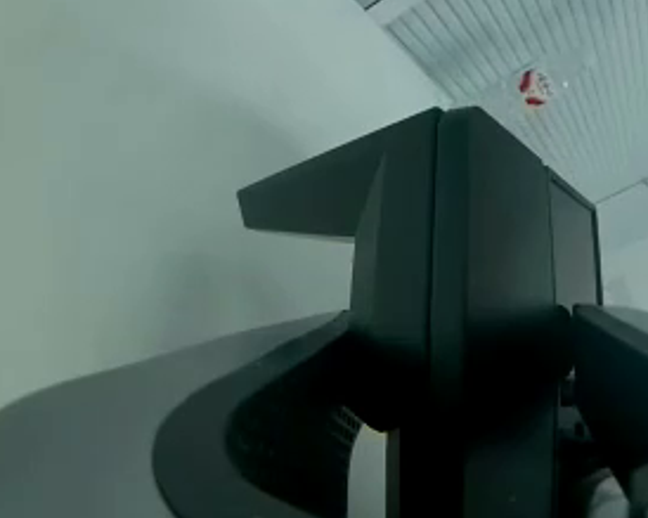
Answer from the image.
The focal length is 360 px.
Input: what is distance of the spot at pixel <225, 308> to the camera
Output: ~16.4cm
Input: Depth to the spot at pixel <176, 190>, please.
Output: ~16.1cm
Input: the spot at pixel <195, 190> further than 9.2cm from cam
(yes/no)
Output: yes
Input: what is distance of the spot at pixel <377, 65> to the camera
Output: ~34.5cm
